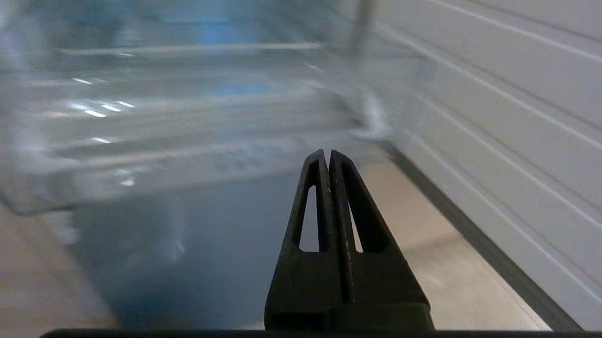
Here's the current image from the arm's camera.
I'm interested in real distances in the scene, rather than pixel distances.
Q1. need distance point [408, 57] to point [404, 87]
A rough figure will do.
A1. The distance is about 4 centimetres.

